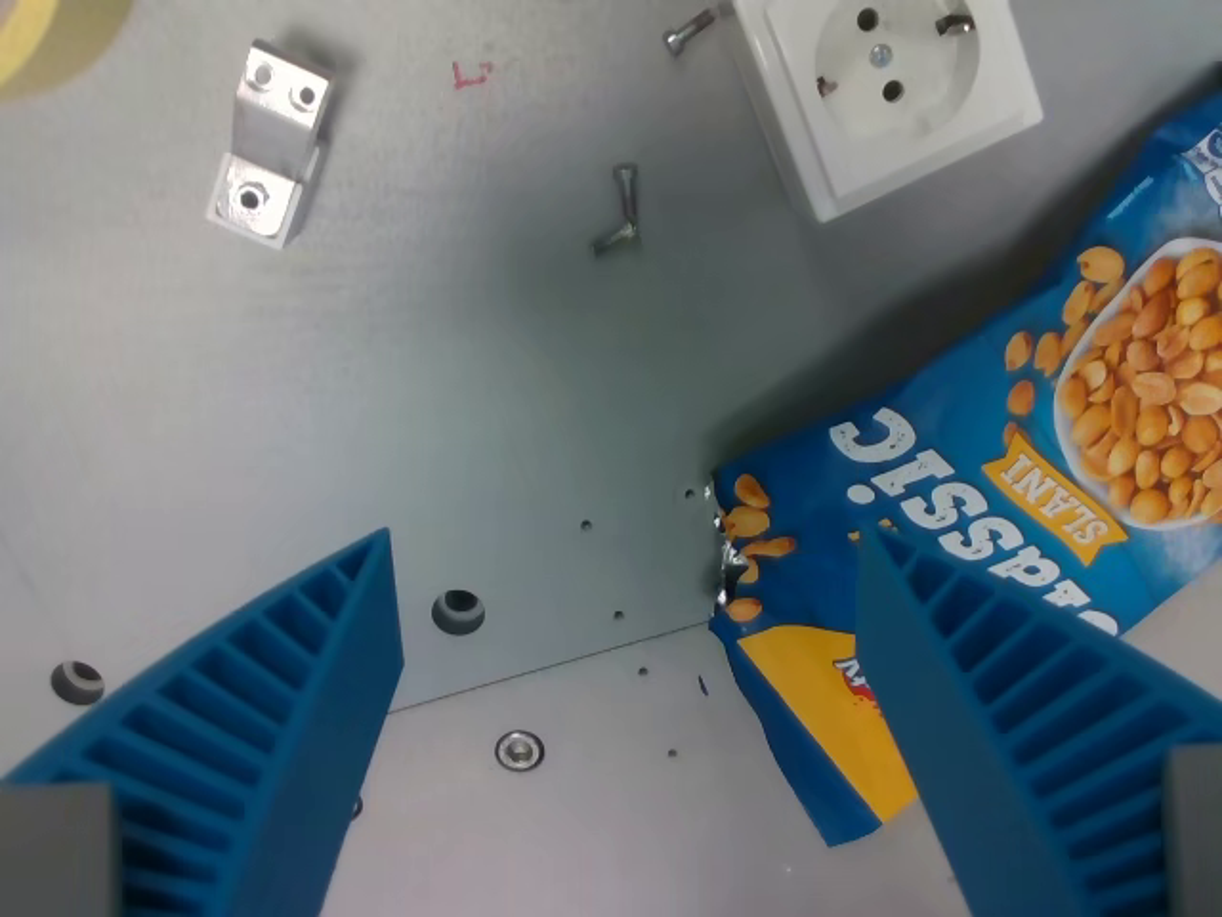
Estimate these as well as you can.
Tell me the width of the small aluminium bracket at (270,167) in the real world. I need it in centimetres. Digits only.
2.4
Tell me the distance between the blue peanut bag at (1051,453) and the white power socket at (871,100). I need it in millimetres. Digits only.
115
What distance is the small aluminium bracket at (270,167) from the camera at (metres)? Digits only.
0.323
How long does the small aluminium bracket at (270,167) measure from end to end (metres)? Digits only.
0.051
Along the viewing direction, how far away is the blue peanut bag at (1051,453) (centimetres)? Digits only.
33.8
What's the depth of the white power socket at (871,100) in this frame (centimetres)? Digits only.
30.0
